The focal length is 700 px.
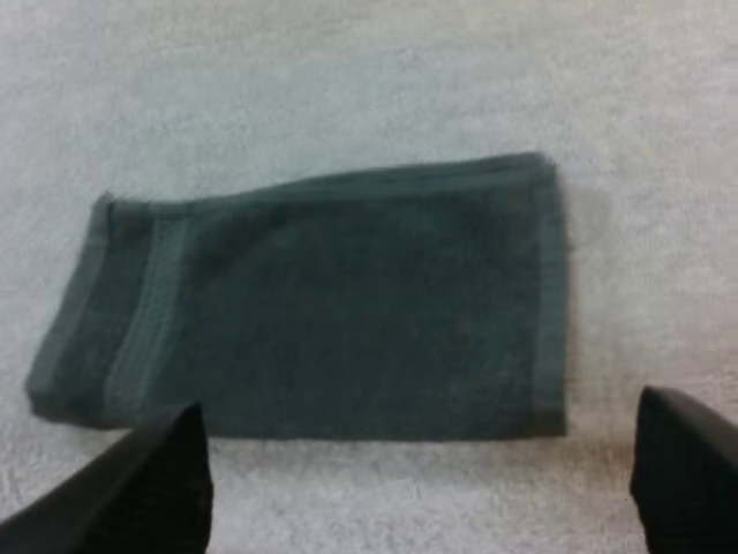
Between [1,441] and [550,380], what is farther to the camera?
[1,441]

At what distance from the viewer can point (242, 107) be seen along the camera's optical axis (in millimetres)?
444

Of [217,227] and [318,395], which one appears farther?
[217,227]

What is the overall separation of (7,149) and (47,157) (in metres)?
0.038

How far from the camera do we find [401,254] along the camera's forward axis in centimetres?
38.0

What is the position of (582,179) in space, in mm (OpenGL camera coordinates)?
(106, 56, -365)

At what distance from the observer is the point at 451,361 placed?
35.4cm

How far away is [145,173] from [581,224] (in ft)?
0.888

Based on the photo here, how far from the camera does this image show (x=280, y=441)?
36.8 cm

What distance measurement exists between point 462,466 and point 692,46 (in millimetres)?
247

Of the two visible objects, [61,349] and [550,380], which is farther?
[61,349]

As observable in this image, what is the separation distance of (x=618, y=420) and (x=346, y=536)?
0.461ft

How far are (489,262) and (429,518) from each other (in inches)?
5.15

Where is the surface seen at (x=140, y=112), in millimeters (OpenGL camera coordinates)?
(-156, 116, -467)

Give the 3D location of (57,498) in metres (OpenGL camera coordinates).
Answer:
(-0.035, -0.023, -0.078)

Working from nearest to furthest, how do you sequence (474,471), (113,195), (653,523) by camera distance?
1. (653,523)
2. (474,471)
3. (113,195)

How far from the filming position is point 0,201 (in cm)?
47.8

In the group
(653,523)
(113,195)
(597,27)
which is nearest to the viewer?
(653,523)

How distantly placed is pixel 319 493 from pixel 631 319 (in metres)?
0.175

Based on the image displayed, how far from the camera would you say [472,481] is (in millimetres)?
335

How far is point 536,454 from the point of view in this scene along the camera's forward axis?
1.085 ft

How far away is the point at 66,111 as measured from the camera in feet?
1.596

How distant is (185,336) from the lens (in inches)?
15.91
